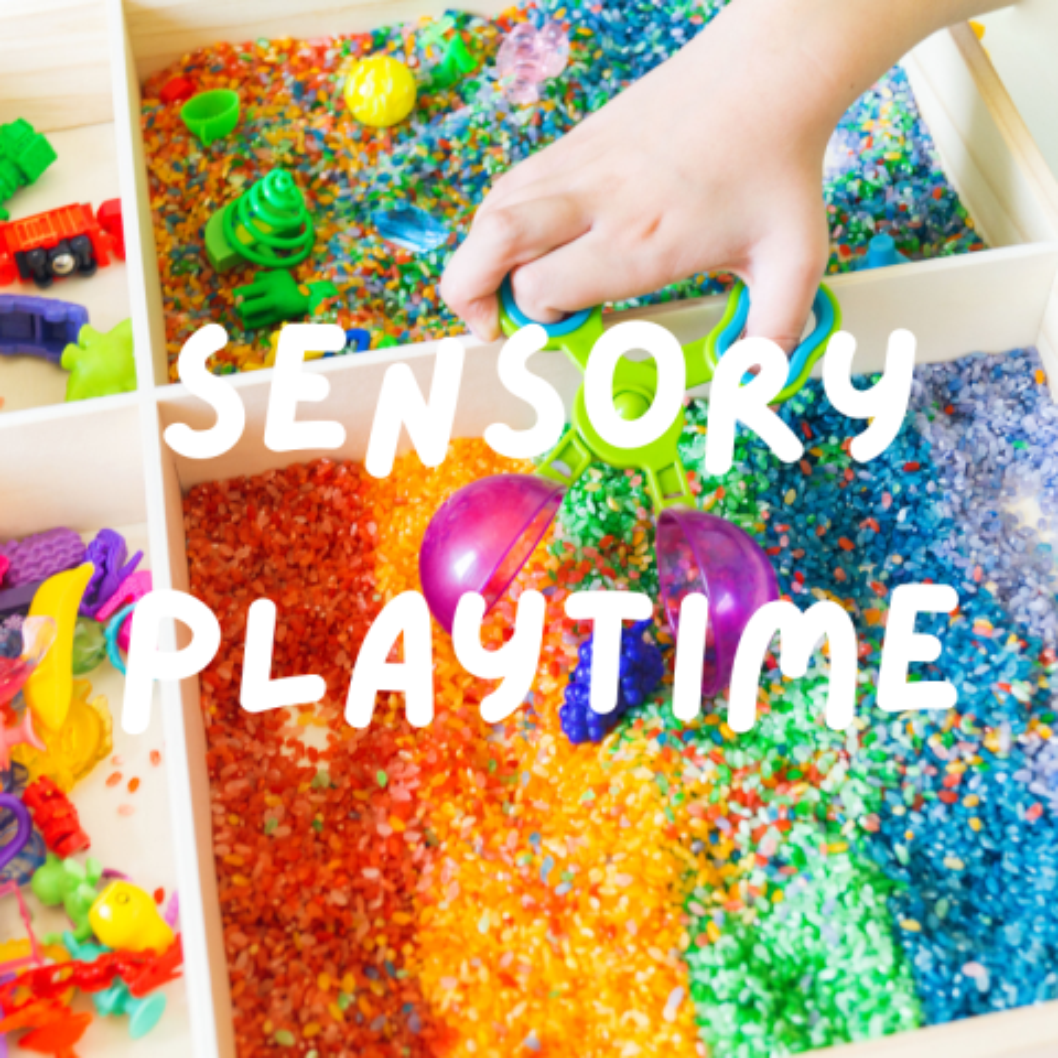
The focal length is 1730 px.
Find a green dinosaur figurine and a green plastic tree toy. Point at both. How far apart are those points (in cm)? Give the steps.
Green dinosaur figurine: pixel (278, 298), depth ≈ 58.2 cm
Green plastic tree toy: pixel (261, 228), depth ≈ 59.3 cm
Offset across the image ≈ 2.7 cm
Depth offset = 59.3 - 58.2 = 1.1 cm
Distance = √(offset across the image² + depth offset²) = √(2.7² + 1.1²) = 2.9 cm
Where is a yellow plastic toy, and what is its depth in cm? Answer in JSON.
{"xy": [60, 653], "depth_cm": 51.6}
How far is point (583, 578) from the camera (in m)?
0.525
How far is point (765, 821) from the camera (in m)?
0.484
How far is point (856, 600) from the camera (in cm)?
52.5
